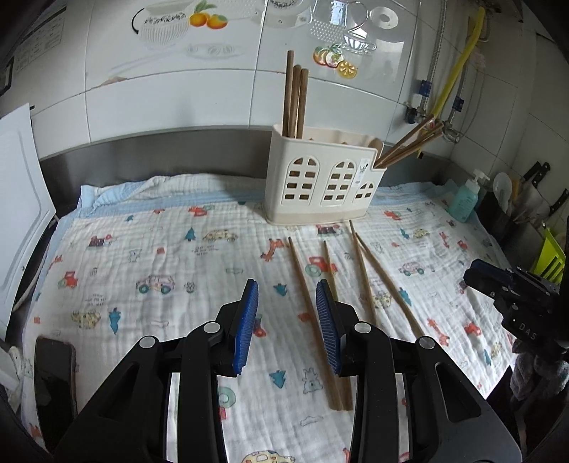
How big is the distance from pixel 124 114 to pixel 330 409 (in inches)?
20.36

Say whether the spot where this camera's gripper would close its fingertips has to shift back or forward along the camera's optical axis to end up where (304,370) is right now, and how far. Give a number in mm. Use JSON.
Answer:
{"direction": "forward", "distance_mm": 55}

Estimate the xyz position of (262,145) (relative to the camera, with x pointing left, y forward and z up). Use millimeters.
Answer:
(45, 379, 154)

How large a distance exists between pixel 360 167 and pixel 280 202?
130 millimetres

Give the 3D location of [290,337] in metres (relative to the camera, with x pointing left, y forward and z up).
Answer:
(-0.004, 0.211, -0.112)

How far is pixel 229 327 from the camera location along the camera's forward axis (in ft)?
0.258

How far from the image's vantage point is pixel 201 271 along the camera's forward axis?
0.253 metres

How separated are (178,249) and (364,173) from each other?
0.964 ft

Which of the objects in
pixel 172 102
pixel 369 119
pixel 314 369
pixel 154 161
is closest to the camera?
pixel 314 369

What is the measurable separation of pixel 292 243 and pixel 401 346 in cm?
24.9

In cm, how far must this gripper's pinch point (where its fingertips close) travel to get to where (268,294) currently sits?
12.4

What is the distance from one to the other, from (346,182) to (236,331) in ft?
0.946

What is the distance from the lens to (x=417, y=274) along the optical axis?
306mm

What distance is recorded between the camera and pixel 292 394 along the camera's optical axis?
0.164 meters

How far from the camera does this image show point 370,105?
39.9 centimetres

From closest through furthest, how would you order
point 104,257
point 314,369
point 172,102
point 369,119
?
point 314,369 < point 104,257 < point 172,102 < point 369,119

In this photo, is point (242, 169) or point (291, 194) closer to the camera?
point (291, 194)

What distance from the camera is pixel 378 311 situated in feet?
0.809

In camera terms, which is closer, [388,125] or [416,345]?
[416,345]

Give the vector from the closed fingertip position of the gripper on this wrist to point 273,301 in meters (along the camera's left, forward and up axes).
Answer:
(0.016, 0.111, -0.046)

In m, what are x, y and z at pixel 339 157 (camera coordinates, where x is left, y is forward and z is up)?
(-0.071, 0.281, 0.098)

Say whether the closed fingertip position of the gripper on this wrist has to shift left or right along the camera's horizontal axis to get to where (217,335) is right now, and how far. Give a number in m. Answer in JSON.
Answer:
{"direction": "left", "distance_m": 0.026}

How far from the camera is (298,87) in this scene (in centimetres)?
18.3

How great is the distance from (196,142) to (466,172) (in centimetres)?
75.1

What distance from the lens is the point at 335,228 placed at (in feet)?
1.167

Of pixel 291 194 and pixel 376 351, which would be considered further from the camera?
pixel 291 194

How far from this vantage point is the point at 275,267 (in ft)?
0.915
